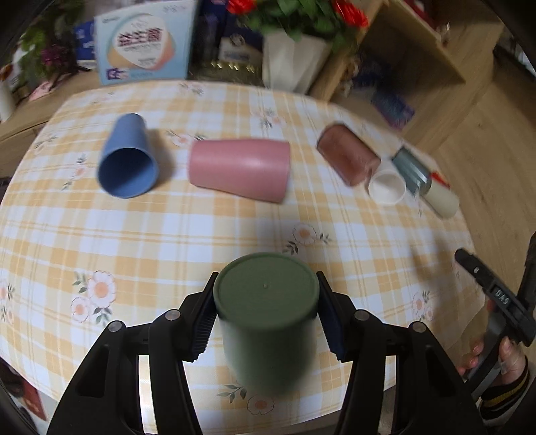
Input: Were the pink cup located at <250, 168> swapped with the blue cup located at <127, 172>, would the pink cup located at <250, 168> move toward the left side of the frame?
Output: Yes
Input: Which way in the image would the green cup located at <265, 293> need to slide to cover the blue cup located at <127, 172>, right or left?
Output: Left
Input: Suppose scene points in front of the lens get negative z values. Which object's z is the minimum of the two, the pink cup located at <250, 168> or the green cup located at <265, 293>?
Output: The pink cup
